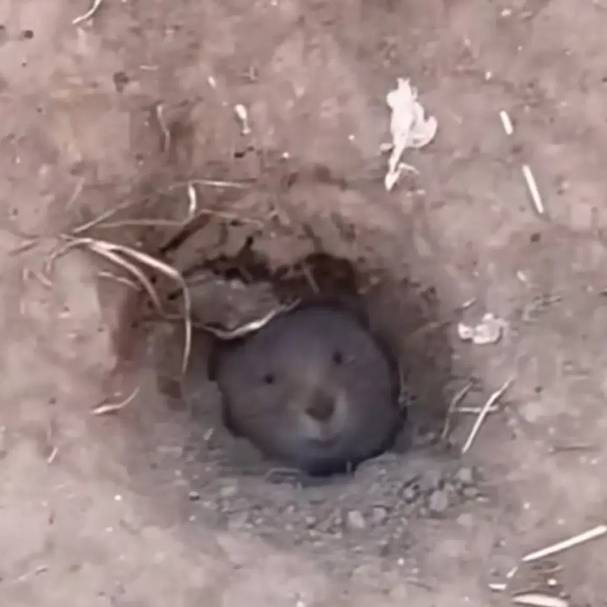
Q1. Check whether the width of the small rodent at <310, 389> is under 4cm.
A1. No.

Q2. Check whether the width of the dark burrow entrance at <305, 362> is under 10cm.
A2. Yes.

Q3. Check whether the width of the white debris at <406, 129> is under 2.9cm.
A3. Yes.

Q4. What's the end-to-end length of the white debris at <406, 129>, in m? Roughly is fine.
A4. 0.03m.

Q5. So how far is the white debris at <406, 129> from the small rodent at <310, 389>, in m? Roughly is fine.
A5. 0.08m.

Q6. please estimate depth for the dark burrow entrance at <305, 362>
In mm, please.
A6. 444mm.

